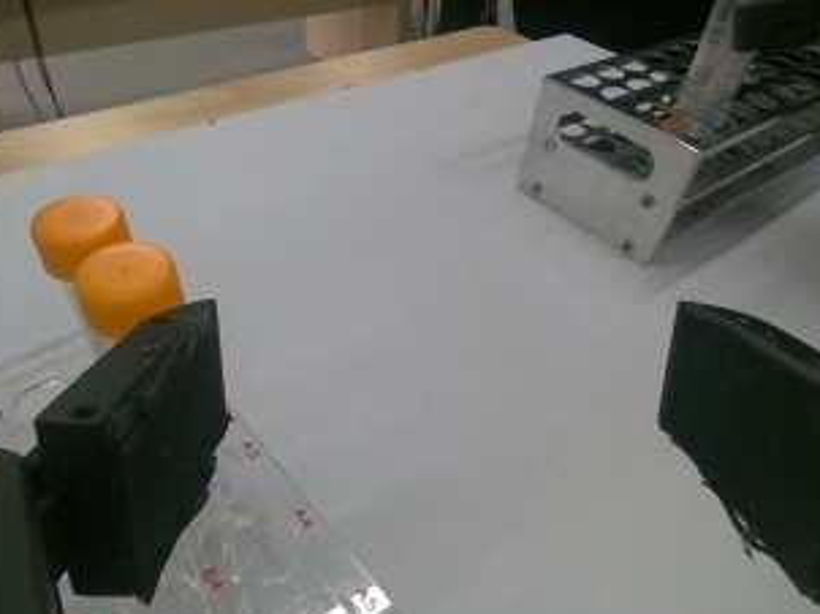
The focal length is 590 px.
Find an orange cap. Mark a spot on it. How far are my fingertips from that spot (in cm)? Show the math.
Where the fingertips would meet: pixel (434, 336), depth: about 11.2 cm
Orange cap: pixel (80, 224), depth: about 13.6 cm
Ahead = object depth - fingertip depth = 13.6 - 11.2 = 2.4 cm
Right of the fingertips: about -8.0 cm
Down from the fingertips: about -2.5 cm
Distance = sqrt(ahead^2 + right^2 + down^2) = sqrt(2.4^2 + (-8.0)^2 + (-2.5)^2) = 8.7 cm
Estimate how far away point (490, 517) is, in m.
0.22
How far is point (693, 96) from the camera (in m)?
0.33
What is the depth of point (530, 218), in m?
0.36
